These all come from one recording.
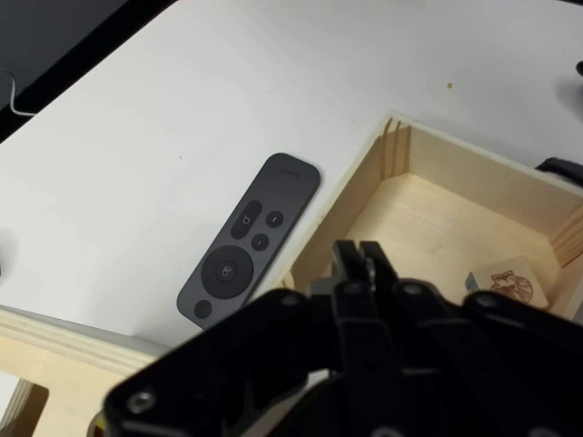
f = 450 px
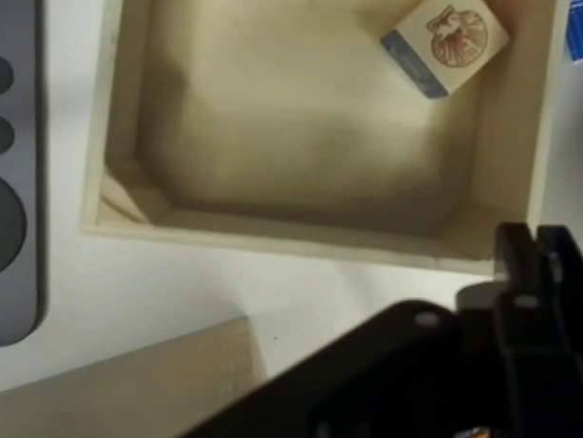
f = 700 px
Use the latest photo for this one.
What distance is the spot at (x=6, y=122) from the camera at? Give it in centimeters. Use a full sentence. The spot at (x=6, y=122) lies at roughly 24.6 centimetres from the camera.
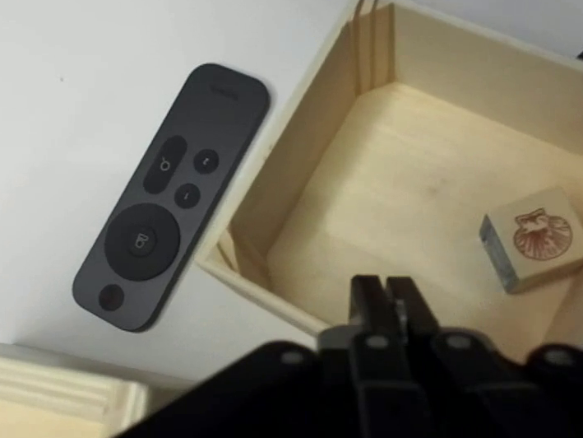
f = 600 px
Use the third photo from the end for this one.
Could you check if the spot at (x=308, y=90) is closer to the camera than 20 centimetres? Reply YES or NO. NO
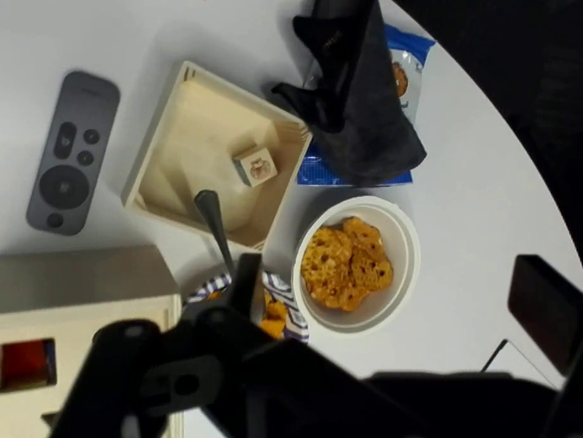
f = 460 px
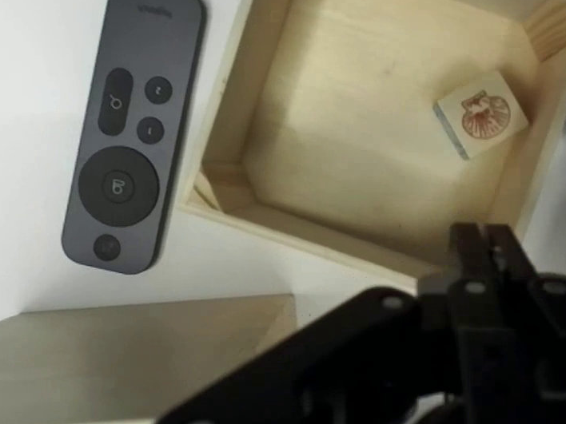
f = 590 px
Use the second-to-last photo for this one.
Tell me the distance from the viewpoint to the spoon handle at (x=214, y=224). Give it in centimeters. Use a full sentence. The scene depth at the spoon handle at (x=214, y=224) is 39.8 centimetres.
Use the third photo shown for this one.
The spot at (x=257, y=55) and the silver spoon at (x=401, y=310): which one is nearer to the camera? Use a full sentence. Between the spot at (x=257, y=55) and the silver spoon at (x=401, y=310), the one that comes first in depth is the silver spoon at (x=401, y=310).
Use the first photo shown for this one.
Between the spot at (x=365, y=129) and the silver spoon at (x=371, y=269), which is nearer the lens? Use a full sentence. From the camera's viewpoint, the closer of the silver spoon at (x=371, y=269) and the spot at (x=365, y=129) is the silver spoon at (x=371, y=269).
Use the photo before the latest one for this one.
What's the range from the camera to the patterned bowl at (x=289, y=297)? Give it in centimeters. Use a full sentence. The camera is separated from the patterned bowl at (x=289, y=297) by 48.6 centimetres.
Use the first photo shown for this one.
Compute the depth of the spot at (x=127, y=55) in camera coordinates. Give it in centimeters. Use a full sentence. The camera sees the spot at (x=127, y=55) at a depth of 42.1 centimetres.
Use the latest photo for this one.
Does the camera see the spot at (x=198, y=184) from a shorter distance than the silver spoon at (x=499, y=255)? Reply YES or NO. NO
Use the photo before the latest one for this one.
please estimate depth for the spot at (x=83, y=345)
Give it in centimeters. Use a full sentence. The depth of the spot at (x=83, y=345) is 32.1 centimetres.
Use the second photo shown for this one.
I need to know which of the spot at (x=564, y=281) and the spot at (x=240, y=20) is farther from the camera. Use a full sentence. As for the spot at (x=564, y=281) and the spot at (x=240, y=20), the farther away is the spot at (x=240, y=20).
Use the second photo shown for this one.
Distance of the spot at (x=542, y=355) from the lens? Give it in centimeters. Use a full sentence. The distance between the lens and the spot at (x=542, y=355) is 10.0 centimetres.
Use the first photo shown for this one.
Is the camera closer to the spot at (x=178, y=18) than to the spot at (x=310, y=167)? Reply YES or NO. NO
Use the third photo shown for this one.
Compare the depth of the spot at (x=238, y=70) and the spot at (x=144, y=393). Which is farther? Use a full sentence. Between the spot at (x=144, y=393) and the spot at (x=238, y=70), the one that lies farther from the camera is the spot at (x=238, y=70).
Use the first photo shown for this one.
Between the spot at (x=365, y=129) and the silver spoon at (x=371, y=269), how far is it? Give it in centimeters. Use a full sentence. The distance from the silver spoon at (x=371, y=269) to the spot at (x=365, y=129) is 21.0 centimetres.
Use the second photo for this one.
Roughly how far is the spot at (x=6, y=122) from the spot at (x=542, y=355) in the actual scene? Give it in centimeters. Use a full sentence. The spot at (x=542, y=355) lies at a distance from the spot at (x=6, y=122) of about 20.2 centimetres.
